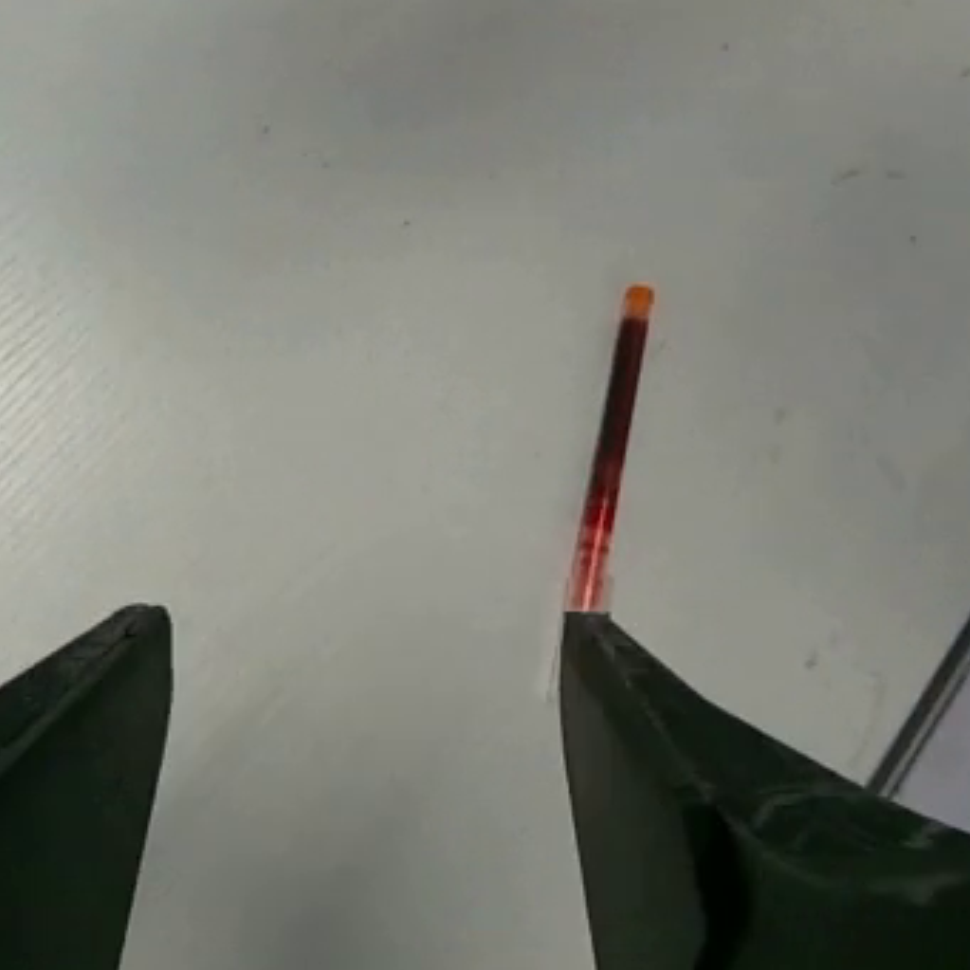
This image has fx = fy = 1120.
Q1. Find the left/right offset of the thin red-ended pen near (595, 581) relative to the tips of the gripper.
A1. 6.8 cm right

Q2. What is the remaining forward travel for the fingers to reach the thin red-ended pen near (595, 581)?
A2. 13.1 cm

